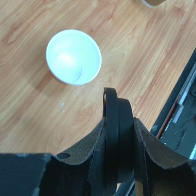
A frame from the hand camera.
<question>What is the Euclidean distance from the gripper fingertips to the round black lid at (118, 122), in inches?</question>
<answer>1.1 in</answer>
